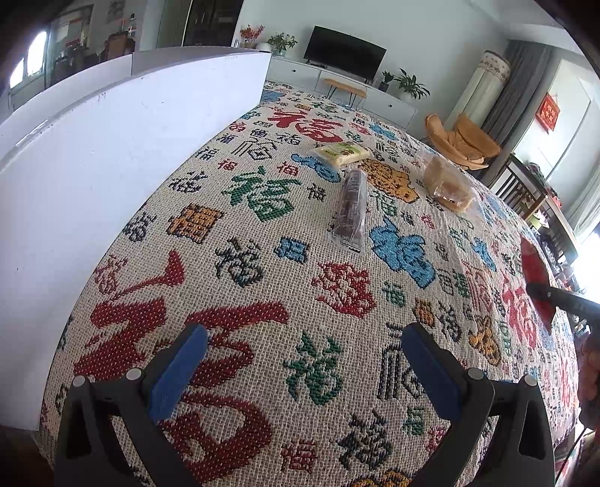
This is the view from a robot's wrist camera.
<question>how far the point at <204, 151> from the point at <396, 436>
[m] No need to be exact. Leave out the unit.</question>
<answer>0.29</answer>
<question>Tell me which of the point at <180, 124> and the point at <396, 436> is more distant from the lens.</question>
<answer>point at <180, 124></answer>
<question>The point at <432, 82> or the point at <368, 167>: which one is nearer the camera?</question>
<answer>point at <368, 167></answer>
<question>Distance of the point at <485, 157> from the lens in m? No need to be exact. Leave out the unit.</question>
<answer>1.59</answer>
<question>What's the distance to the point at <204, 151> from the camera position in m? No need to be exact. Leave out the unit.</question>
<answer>0.21</answer>
